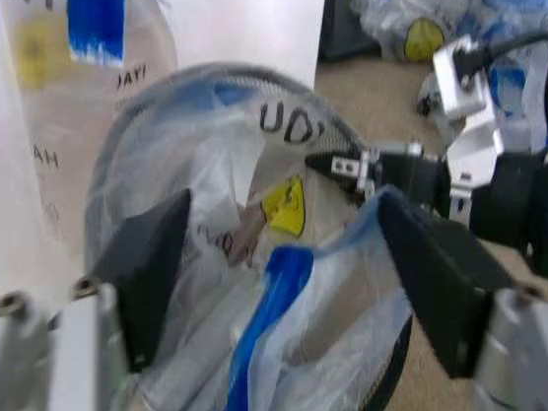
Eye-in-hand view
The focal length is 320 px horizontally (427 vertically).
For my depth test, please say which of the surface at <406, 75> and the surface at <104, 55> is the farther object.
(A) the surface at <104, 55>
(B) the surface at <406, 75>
B
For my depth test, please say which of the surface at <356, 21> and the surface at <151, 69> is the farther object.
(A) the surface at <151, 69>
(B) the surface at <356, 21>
B
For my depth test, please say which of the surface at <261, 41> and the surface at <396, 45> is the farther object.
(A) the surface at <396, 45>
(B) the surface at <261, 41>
A
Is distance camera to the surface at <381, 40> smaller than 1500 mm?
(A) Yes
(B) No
A
